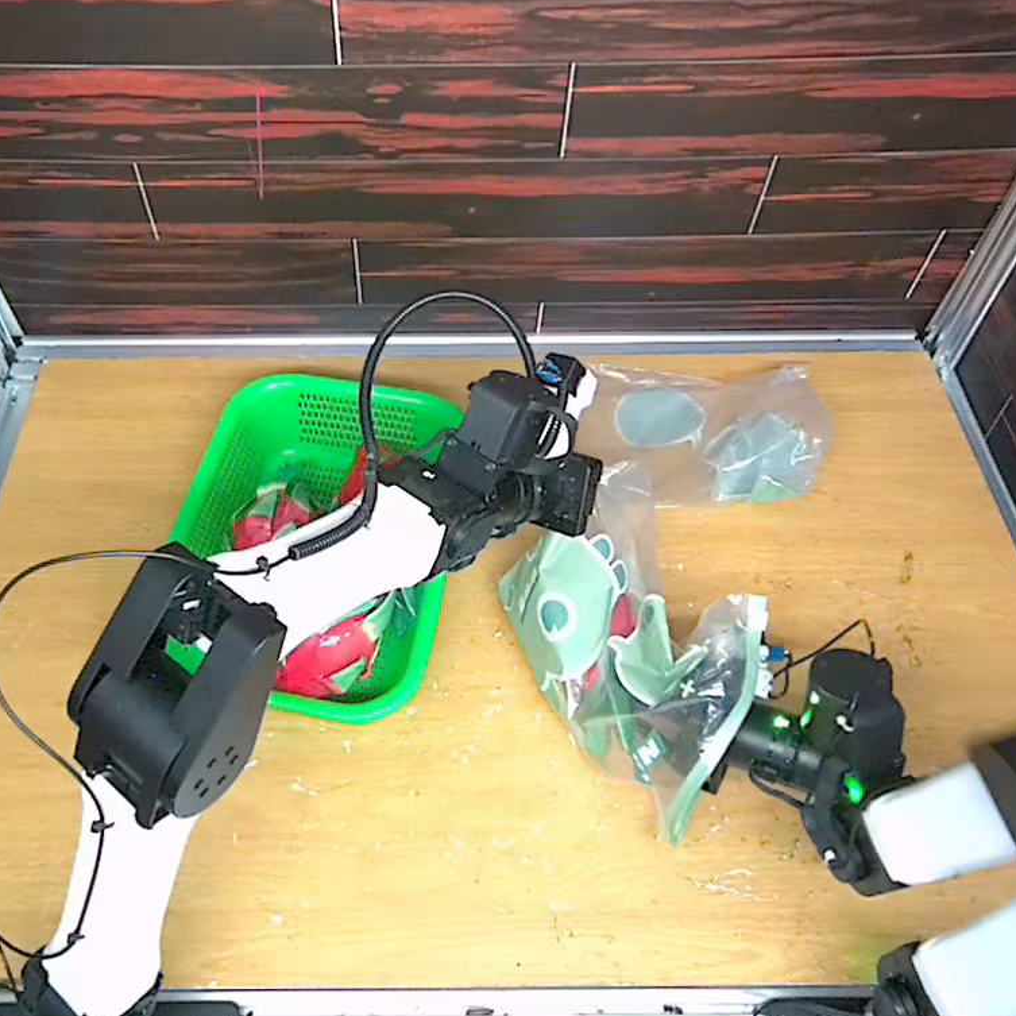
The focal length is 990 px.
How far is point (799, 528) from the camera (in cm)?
106.6
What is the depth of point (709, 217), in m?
1.103
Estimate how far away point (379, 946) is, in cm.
81.0
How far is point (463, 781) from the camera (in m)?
0.895
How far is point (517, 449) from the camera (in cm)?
75.1
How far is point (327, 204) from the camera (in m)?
1.078
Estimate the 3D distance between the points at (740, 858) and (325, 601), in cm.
49.5
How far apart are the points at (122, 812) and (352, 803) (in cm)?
35.7
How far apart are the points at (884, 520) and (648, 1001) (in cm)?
56.1
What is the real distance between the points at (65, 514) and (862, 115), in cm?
94.3
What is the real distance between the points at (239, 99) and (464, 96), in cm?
22.5
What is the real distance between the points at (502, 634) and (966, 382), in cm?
72.5
